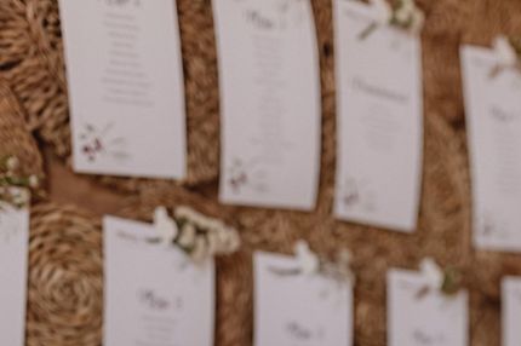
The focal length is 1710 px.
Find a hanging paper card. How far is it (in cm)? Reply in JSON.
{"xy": [155, 342], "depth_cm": 103.8}
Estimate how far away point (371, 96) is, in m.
1.159
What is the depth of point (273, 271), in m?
1.103
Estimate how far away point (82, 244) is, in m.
1.011
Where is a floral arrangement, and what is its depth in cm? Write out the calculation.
Position in the image: (194, 232)
Edges: (154, 220), (239, 247)
Apparent size = sqrt((239 - 154)^2 + (247 - 220)^2) = 89 px
Physical size: about 5.5 cm
Depth = focal length * physical size / apparent size = 1710 * 5.5 / 89 = 105.7 cm
